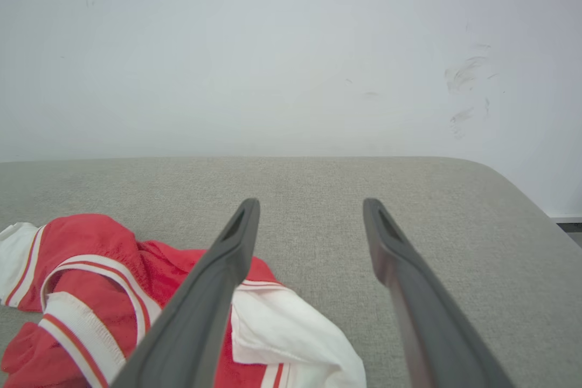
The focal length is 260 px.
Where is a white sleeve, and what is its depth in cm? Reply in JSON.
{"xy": [282, 334], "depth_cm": 17.2}
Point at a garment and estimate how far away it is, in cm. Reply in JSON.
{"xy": [74, 271], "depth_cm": 18.7}
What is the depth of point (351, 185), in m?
0.38
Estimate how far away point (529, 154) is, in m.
0.64
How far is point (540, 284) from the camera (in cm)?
24.9
